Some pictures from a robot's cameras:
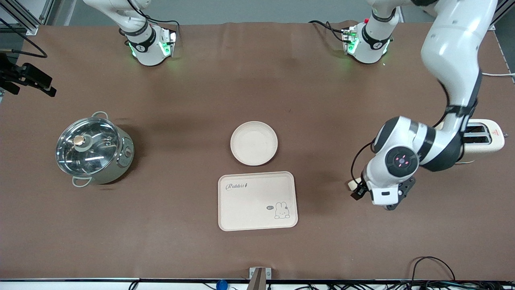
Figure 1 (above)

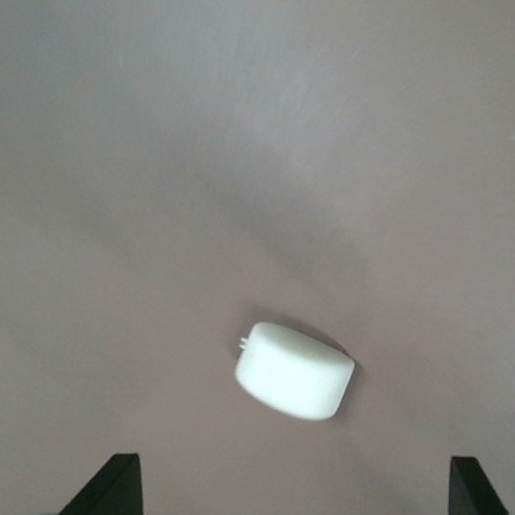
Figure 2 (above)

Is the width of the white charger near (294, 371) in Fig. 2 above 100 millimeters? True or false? False.
